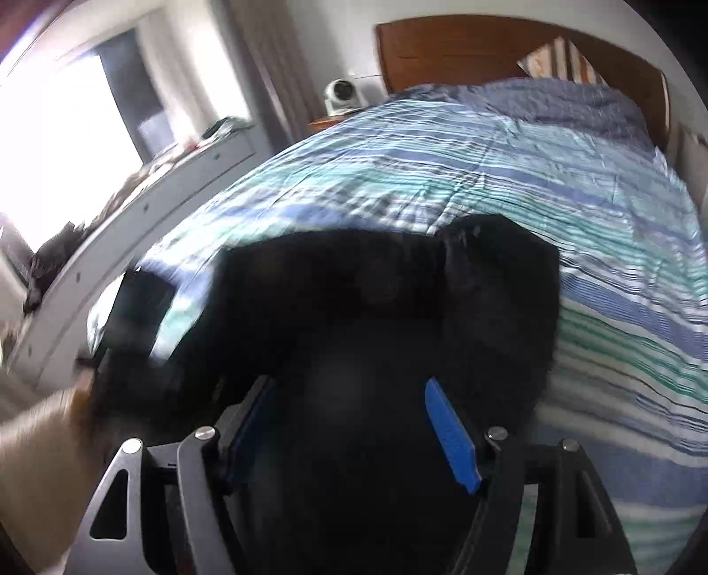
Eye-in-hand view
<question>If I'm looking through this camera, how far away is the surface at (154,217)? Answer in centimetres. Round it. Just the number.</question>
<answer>123</answer>
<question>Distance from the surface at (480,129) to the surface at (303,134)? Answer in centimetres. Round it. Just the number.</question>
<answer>144</answer>
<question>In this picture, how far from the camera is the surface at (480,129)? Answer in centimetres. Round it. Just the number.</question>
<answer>62</answer>
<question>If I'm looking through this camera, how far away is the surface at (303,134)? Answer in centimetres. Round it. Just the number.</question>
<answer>166</answer>
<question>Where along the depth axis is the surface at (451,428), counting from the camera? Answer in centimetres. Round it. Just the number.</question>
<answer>8</answer>
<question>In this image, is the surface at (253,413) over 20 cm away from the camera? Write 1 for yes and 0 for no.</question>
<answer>0</answer>
